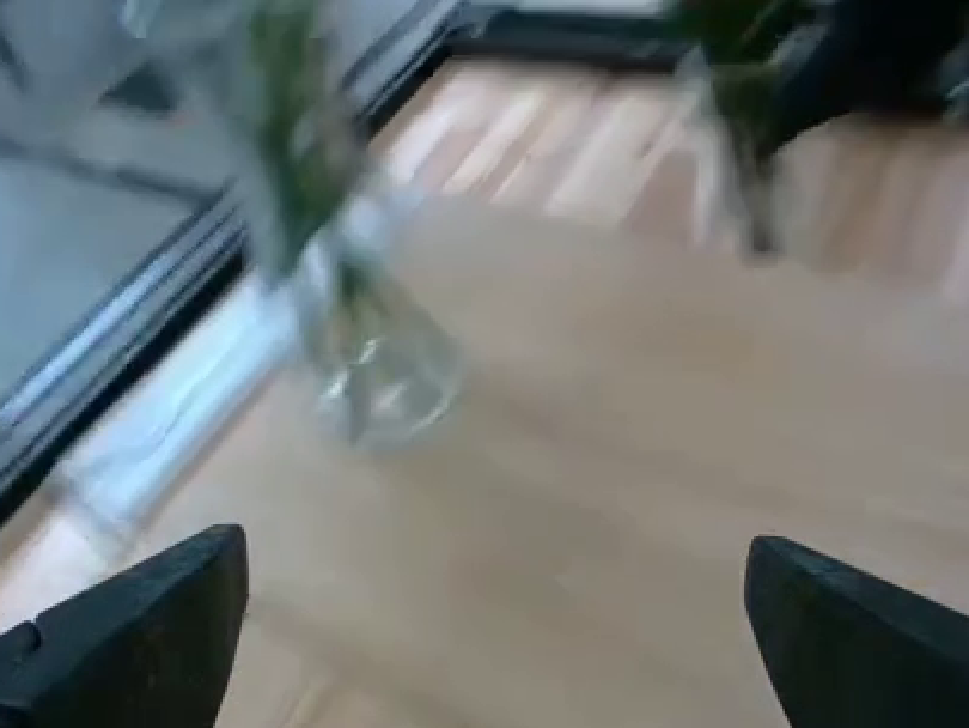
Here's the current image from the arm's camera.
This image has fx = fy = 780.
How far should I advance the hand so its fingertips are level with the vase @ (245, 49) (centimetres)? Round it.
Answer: 10
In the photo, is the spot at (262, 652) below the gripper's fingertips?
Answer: yes
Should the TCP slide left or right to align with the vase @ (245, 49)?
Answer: left
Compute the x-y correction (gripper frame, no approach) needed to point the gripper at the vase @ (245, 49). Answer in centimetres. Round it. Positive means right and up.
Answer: (-5, 8)
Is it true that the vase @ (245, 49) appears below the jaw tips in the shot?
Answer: no
